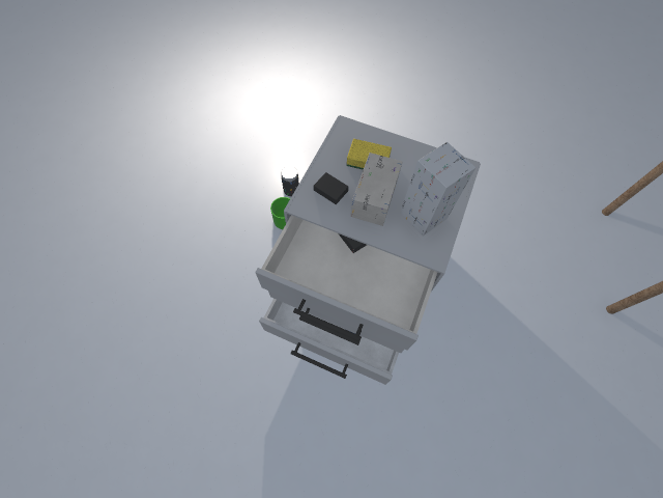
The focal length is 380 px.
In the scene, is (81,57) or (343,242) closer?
(343,242)

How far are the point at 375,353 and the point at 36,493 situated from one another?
3.126ft

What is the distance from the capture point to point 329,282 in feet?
2.987

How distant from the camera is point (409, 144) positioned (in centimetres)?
96.4

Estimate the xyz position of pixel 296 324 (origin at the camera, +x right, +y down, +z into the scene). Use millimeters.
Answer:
(-98, 212, 1082)

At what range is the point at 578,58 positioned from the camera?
5.779 ft

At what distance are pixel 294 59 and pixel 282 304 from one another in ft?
3.893

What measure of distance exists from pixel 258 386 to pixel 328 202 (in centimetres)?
59.5

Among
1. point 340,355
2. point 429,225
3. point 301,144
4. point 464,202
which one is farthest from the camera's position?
point 301,144

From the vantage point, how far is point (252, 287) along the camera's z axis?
1250 millimetres

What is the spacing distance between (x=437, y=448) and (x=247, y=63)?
5.453ft

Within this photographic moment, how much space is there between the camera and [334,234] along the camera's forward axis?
0.967m

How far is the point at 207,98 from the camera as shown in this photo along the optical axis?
5.300ft

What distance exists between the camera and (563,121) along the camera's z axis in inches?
62.59

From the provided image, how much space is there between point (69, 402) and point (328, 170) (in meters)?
0.981

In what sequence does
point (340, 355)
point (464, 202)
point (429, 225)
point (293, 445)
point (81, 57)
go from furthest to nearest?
point (81, 57) > point (293, 445) > point (340, 355) > point (464, 202) > point (429, 225)

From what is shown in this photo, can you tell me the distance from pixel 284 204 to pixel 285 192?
0.064 meters

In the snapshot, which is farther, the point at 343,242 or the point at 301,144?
the point at 301,144

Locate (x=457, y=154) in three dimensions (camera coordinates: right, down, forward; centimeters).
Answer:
(23.5, -17.7, 71.7)

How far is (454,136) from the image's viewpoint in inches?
60.86

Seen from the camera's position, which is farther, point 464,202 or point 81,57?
point 81,57

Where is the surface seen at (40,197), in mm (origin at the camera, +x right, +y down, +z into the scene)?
(-1051, -186, 1388)

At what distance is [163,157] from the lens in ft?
4.843
